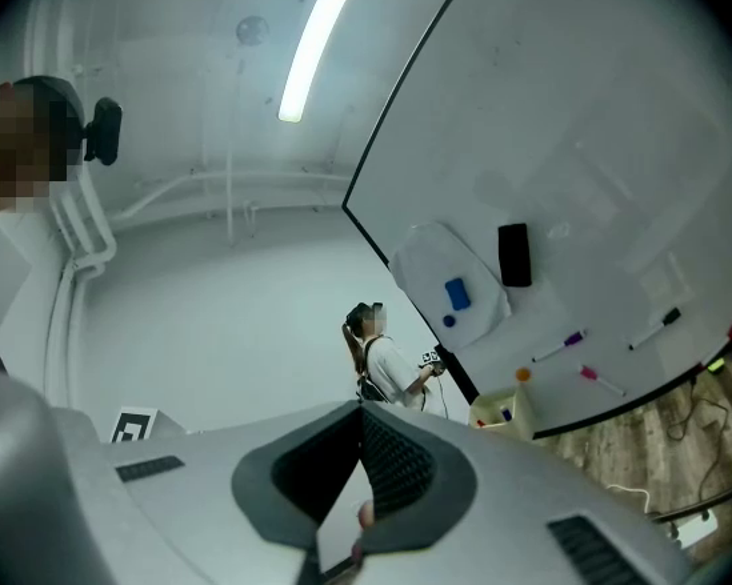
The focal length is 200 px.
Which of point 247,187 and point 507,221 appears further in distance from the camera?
point 247,187

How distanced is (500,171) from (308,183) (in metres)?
2.376

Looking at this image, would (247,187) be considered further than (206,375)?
Yes

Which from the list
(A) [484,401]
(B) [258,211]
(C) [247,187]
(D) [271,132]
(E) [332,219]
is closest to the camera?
(A) [484,401]

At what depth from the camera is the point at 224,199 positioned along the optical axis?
5.679 feet

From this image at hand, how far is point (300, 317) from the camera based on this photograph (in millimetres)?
1767

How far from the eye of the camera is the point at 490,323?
39.5 centimetres

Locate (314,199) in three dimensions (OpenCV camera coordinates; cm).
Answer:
(-60.7, -111.0, 223.3)

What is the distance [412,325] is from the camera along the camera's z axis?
87.97 inches

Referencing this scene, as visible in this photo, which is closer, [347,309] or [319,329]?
[319,329]

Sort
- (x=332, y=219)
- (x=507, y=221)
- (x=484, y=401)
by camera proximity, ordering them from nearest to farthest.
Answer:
(x=507, y=221)
(x=484, y=401)
(x=332, y=219)

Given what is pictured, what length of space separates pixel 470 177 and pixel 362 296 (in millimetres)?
1848

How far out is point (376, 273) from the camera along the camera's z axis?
7.993ft

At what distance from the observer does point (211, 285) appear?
5.154 feet

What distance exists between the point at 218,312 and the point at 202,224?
1158mm

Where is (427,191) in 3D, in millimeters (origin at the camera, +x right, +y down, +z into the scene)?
(147, -243, 447)

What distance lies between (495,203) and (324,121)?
92.83 inches

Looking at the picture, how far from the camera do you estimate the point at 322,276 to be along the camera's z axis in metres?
2.103

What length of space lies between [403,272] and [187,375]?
5.637 feet

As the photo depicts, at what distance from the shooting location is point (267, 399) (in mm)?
1309

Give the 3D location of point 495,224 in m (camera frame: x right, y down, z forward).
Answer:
(0.253, -0.135, 0.350)

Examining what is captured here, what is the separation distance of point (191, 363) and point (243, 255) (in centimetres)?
114.2

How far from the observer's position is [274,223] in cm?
222.8
